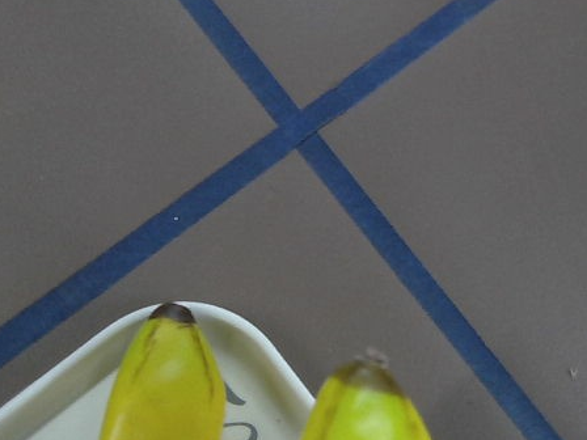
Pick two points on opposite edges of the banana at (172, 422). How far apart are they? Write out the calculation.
True size ~ 2.9 cm
Edge pixels: (105, 411), (220, 430)
Apparent size = sqrt((220 - 105)**2 + (430 - 411)**2) = 117 px
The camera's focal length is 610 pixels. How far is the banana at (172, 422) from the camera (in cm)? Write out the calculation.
Depth = focal length * true size / apparent size = 610 * 2.9 / 117 = 15.1 cm
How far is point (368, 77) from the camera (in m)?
0.219
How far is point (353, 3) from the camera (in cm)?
22.3
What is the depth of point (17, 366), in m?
0.182
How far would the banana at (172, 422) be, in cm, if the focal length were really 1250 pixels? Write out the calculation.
Depth = focal length * true size / apparent size = 1250 * 2.9 / 117 = 31.0 cm
